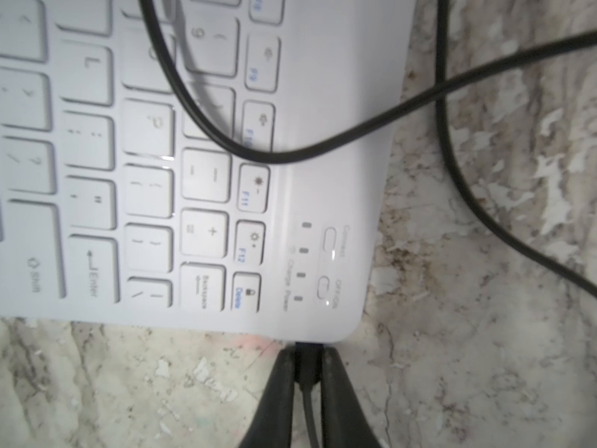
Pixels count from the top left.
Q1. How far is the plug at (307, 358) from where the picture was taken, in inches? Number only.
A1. 3.7

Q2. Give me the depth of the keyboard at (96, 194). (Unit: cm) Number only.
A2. 7.3

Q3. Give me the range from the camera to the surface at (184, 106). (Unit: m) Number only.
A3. 0.066

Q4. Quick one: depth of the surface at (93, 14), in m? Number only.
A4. 0.065

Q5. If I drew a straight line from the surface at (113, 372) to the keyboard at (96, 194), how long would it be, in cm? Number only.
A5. 6.4

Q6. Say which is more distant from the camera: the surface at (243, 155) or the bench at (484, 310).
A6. bench at (484, 310)

